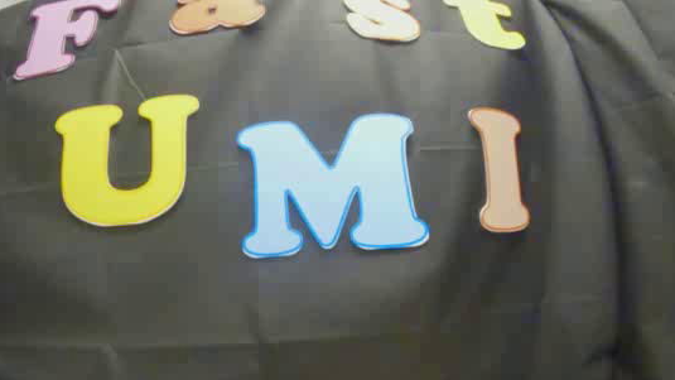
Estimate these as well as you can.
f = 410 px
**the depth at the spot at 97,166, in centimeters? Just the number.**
82.7

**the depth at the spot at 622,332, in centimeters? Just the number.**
85.0

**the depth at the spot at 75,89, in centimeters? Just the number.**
88.0

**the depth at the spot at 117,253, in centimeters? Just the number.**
76.8

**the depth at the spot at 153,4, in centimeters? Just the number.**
100.5

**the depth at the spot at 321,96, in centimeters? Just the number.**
96.6

